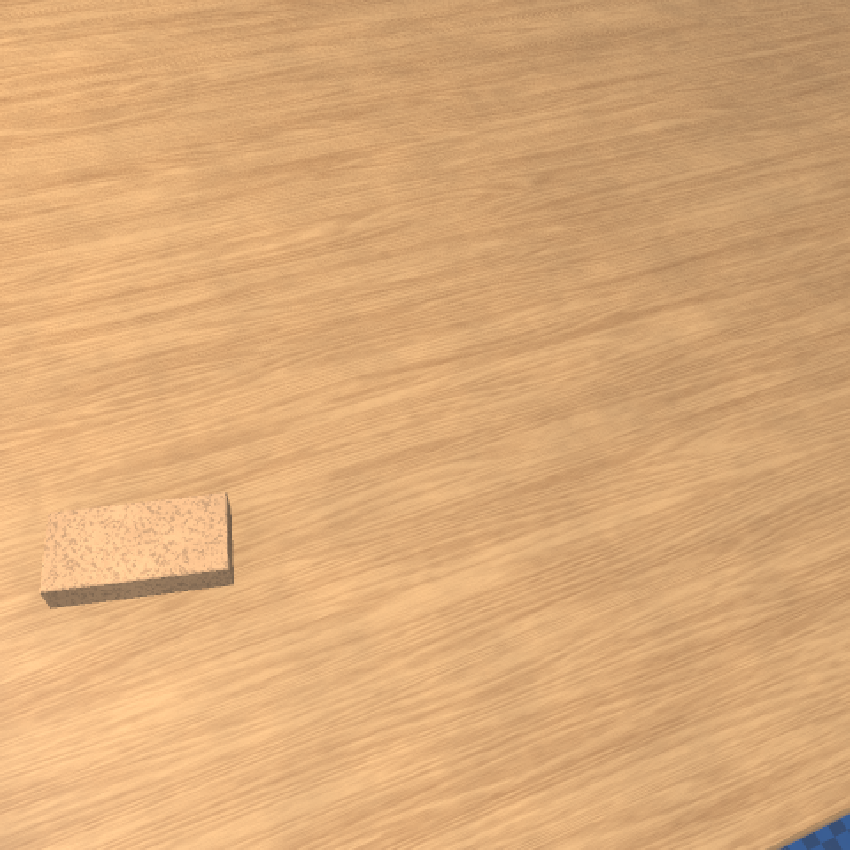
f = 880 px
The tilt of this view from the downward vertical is 37°.
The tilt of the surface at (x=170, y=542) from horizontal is 0°.
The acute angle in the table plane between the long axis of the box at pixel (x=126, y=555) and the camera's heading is 78°.
